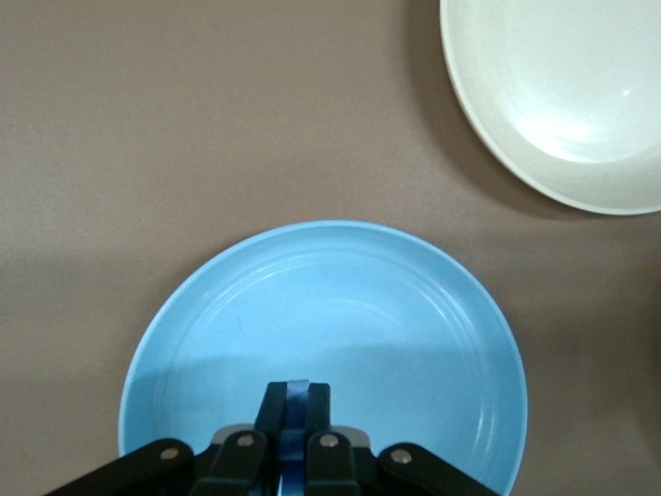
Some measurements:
Going straight from the blue letter at pixel (297,402) to the blue plate at pixel (323,310) covers 81 millimeters.
The image puts the blue letter at pixel (297,402) at a depth of 145 millimeters.
From where the picture was taken, the blue plate at pixel (323,310) is about 223 millimeters away.
Pixel (203,209) has a depth from the camera of 218 millimeters.
Between pixel (124,276) and pixel (601,343), the one lying at greater depth is pixel (601,343).
